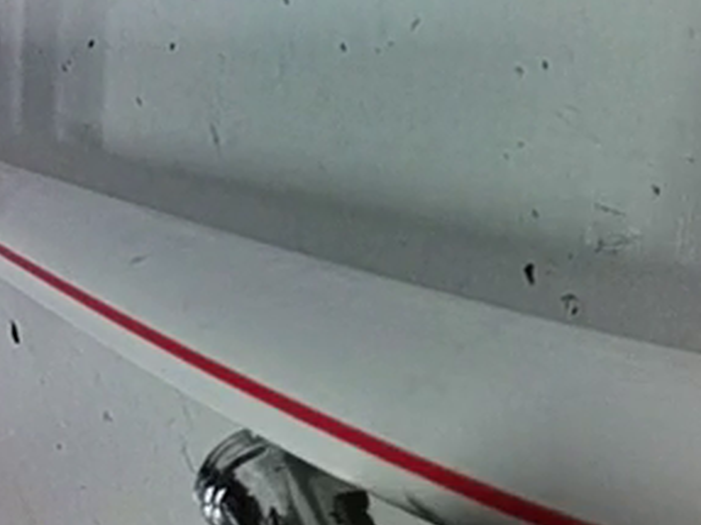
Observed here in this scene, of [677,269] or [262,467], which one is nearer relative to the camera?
[677,269]

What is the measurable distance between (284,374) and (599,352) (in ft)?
0.120

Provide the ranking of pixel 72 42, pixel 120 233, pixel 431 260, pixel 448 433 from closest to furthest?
pixel 448 433, pixel 431 260, pixel 120 233, pixel 72 42

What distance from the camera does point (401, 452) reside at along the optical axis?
0.083m

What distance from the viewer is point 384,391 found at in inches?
3.44

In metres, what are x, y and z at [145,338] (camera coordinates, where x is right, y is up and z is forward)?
(-0.029, -0.011, 0.119)

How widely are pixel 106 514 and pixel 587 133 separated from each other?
173 mm

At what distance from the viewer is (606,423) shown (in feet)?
0.238

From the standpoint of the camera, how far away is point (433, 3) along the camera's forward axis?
0.347ft

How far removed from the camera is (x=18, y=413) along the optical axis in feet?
0.841

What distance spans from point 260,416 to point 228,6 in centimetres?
7.4

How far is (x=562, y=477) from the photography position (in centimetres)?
7.1

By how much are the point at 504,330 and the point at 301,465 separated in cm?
4.5

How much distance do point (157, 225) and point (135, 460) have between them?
0.263 feet

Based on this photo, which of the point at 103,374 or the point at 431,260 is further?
the point at 103,374

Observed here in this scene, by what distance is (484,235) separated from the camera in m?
0.105

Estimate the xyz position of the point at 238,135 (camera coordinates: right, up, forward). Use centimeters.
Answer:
(-1.9, 2.1, 14.2)

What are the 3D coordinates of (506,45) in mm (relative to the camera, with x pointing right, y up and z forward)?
(19, 26, 98)

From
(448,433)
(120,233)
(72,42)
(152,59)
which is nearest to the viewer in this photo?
(448,433)

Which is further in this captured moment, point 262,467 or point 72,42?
point 72,42

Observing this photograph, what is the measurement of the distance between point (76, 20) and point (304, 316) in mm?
121

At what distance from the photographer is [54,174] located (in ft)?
0.674

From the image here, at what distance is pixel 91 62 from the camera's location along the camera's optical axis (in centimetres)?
18.2
